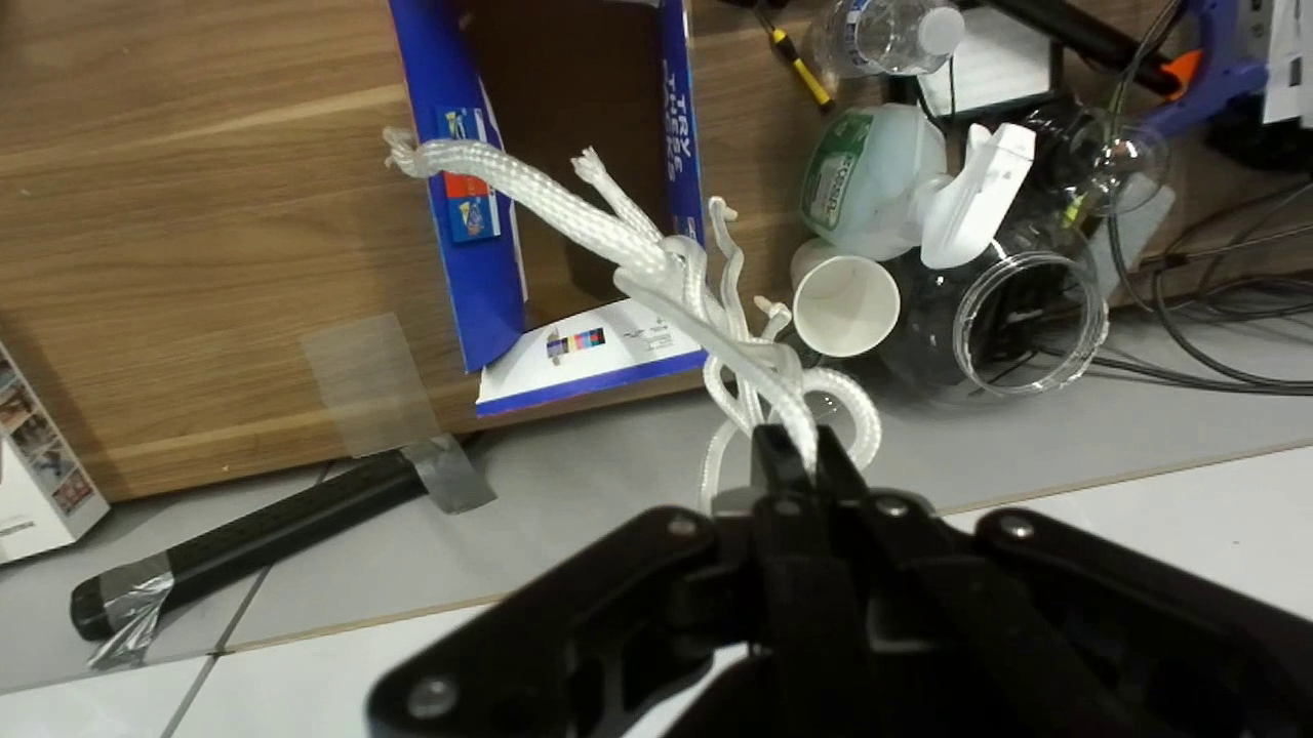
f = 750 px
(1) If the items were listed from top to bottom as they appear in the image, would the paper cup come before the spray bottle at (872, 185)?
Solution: no
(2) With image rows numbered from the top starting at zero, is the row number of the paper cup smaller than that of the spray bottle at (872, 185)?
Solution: no
